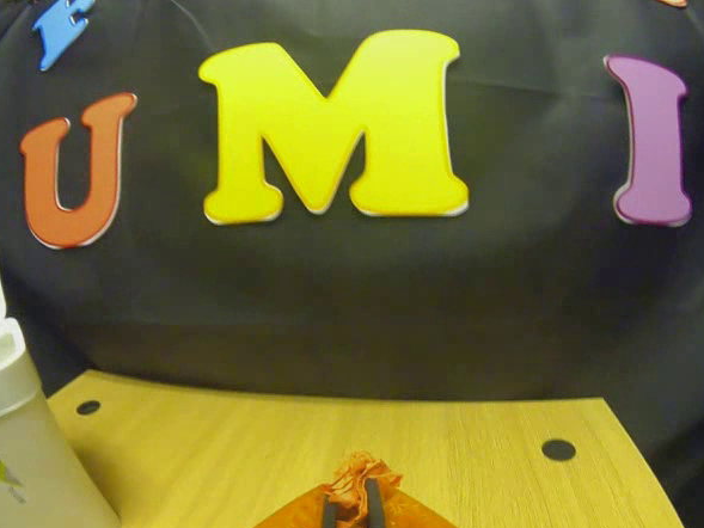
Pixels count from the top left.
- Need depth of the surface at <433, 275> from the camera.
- approx. 20.8 inches
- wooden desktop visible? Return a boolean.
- true
